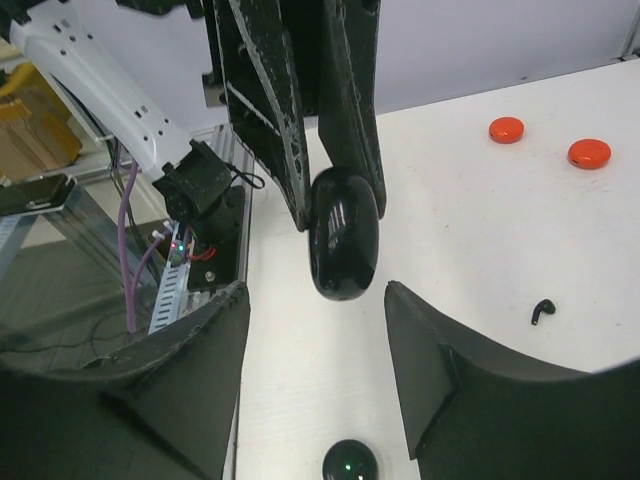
lateral move to align with the domed disc seen at x=349, y=463:
0.026 m to the right
